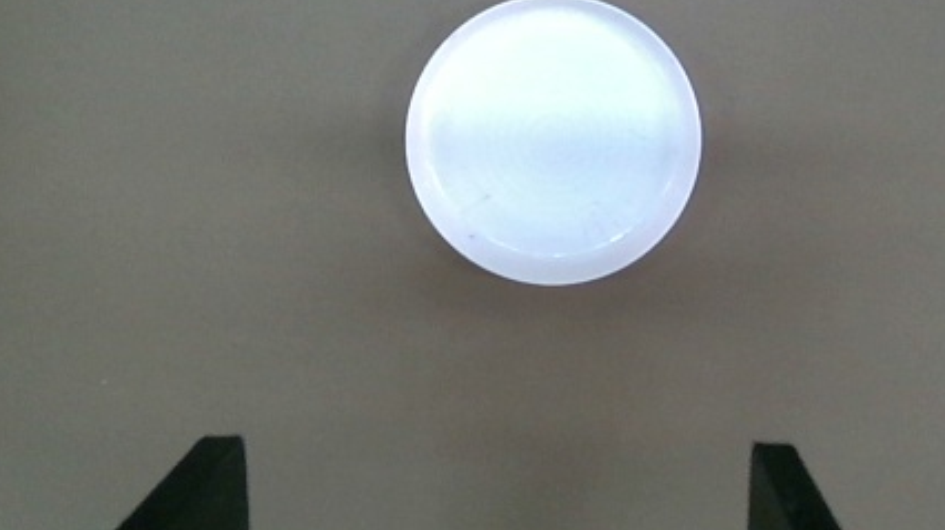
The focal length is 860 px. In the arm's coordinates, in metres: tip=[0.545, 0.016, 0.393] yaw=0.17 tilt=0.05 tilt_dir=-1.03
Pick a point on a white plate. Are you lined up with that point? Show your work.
White plate: at (553, 114)
Where the gripper would land: (529, 147)
Error right in the picture: about 0.016 m
Error up in the picture: about 0.022 m
Picture right, in the arm's axes = (cos(yaw), sin(yaw)) = (cos(0.17), sin(0.17)) = (0.986, 0.169)
Picture up, in the arm's axes = (-sin(yaw), cos(yaw)) = (-0.169, 0.986)
Move = error right * picture right + error up * picture up = 0.016 * (0.986, 0.169) + 0.022 * (-0.169, 0.986) = (0.012, 0.024) m
Goal = tip + move = (0.545, 0.016) + (0.012, 0.024) = (0.557, 0.040) m
Length of the move = sqrt(0.012^2 + 0.024^2) = 0.027 m
Lined up (within 0.02 m)? 0.027 >= 0.02, so no
